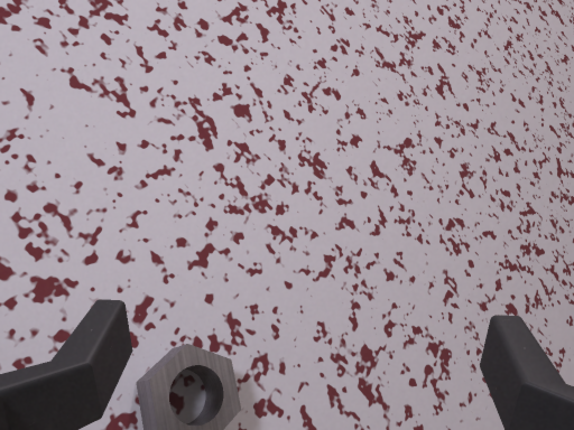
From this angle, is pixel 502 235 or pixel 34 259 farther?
pixel 502 235

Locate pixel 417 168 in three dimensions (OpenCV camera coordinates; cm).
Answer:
(7.9, -2.8, 31.8)

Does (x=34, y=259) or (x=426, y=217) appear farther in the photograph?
(x=426, y=217)

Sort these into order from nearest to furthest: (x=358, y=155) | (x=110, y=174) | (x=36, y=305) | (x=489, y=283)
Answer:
(x=36, y=305) → (x=110, y=174) → (x=358, y=155) → (x=489, y=283)

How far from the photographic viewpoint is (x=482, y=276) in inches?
12.51

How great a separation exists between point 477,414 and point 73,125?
246 millimetres

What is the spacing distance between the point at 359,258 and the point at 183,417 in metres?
0.119

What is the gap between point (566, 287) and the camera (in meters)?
0.360

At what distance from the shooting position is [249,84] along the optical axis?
0.886ft

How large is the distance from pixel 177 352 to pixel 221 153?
0.097 meters

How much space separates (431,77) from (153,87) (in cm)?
20.0

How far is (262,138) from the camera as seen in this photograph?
26.3cm

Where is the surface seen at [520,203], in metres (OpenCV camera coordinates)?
(0.162, -0.008, 0.363)

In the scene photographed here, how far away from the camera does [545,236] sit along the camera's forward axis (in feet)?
1.201

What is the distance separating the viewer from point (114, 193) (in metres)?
0.214

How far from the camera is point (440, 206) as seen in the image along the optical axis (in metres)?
0.318

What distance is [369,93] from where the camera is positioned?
0.317 metres
